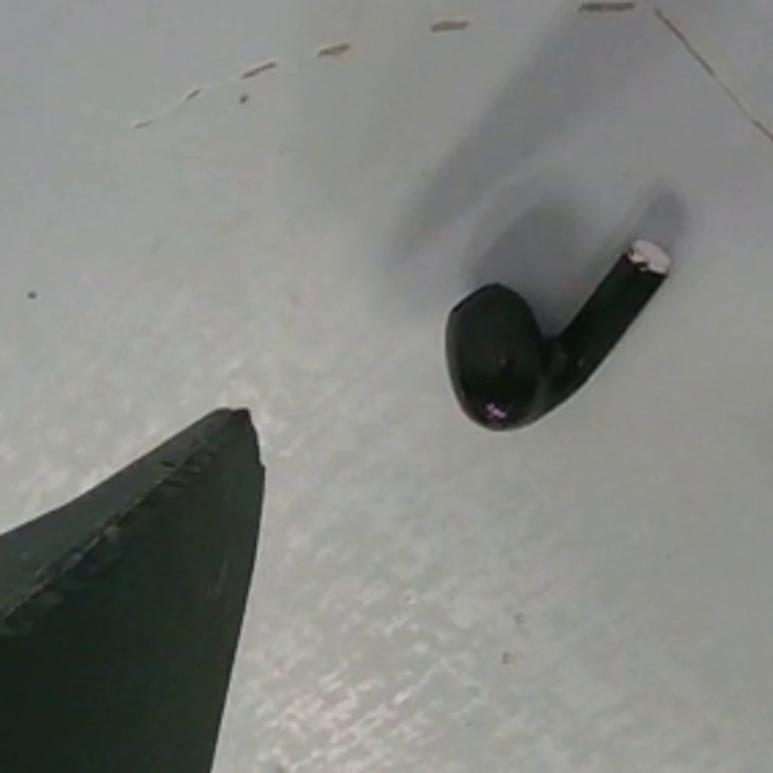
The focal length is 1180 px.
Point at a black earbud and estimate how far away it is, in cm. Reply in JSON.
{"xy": [520, 367], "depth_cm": 14.7}
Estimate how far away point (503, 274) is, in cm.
15.2
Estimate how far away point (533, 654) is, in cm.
17.8
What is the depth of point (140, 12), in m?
0.150
